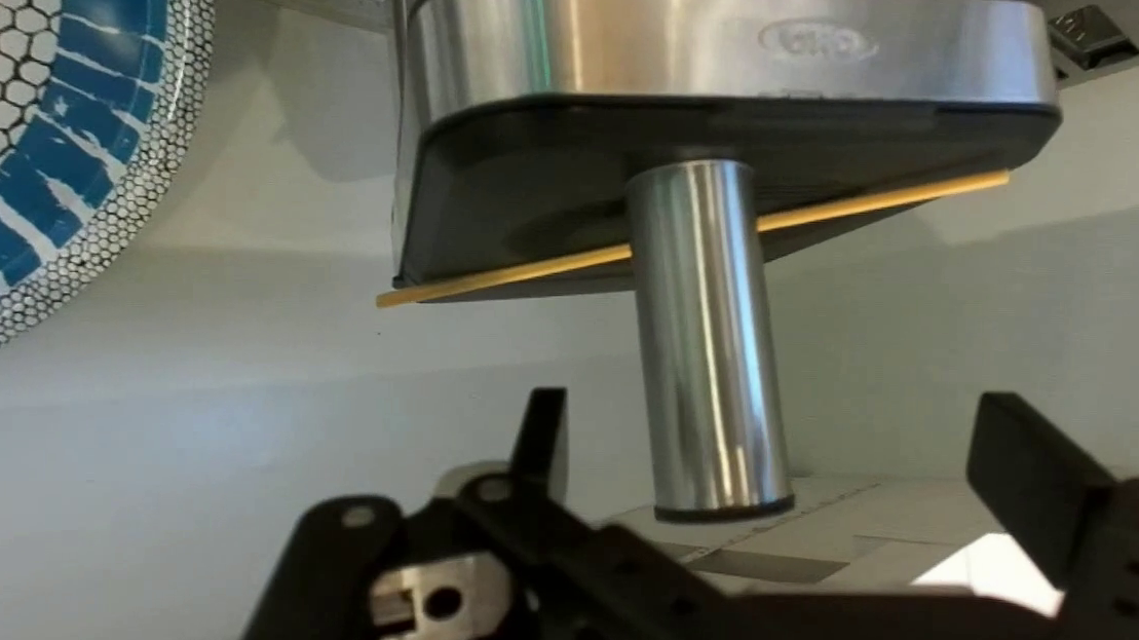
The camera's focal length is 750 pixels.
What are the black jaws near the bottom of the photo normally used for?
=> They are used to grip and pick up objects.
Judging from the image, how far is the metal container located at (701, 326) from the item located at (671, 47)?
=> 5.9 cm
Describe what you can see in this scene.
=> A large brushed-metal object with a black surface is near the top, with a shiny metal cylinder and a thin tan stick by it. Part of a round blue and white patterned dish shows at the upper left. Black gripper parts are in the foreground, and the background is pale.
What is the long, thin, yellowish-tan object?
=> It looks like a thin stick, possibly a wooden chopstick or skewer.
